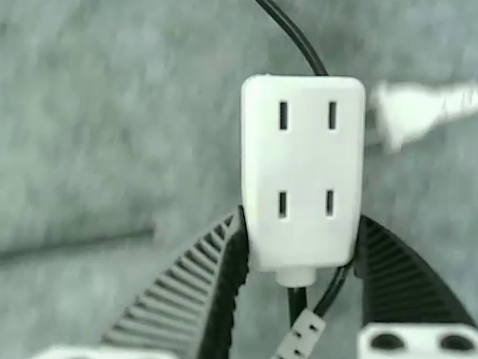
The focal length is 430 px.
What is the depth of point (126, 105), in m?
0.154
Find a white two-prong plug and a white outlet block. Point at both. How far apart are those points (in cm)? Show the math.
White two-prong plug: at (427, 105), depth ≈ 16.0 cm
White outlet block: at (302, 182), depth ≈ 11.0 cm
Difference in the image plane ≈ 5.3 cm
Depth difference = 16.0 - 11.0 = 5.0 cm
Distance = √(difference in the image plane² + depth difference²) = √(5.3² + 5.0²) = 7.3 cm
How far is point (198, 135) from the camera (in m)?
0.158
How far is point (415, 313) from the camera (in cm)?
8.2
